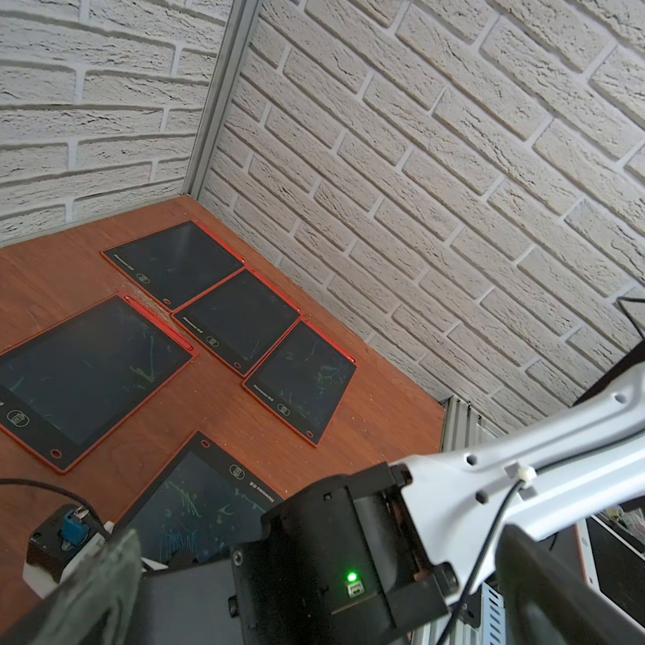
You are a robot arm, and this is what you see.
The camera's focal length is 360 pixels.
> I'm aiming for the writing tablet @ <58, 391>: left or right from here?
Left.
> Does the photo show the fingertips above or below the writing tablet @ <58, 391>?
Below.
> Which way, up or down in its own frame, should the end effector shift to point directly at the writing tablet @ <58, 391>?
Down.
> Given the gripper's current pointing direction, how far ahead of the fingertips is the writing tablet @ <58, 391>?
27.1 centimetres.
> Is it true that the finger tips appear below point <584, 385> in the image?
Yes.
